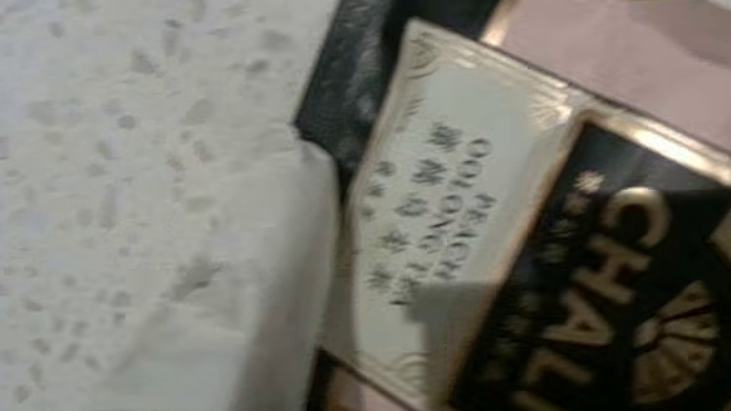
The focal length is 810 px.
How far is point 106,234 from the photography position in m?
0.137

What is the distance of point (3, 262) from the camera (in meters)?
0.138

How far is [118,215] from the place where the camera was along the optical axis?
13.7 centimetres

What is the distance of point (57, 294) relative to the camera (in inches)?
5.33

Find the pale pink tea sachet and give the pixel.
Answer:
[715, 128]
